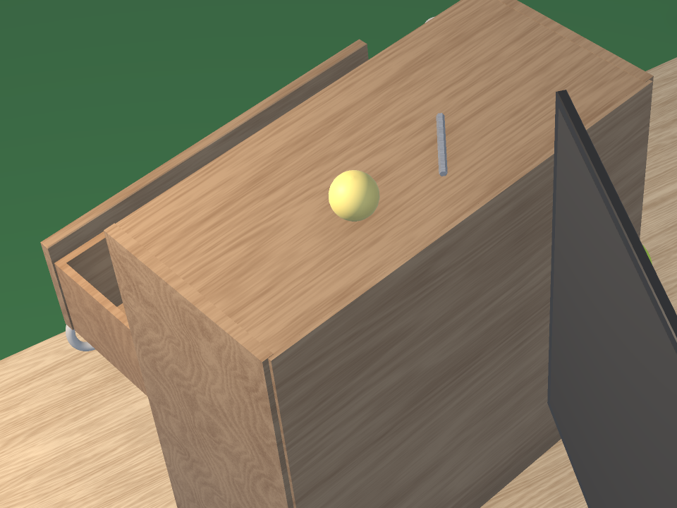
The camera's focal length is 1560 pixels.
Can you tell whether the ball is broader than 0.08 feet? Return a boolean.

true

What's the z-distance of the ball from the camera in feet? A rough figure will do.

4 feet

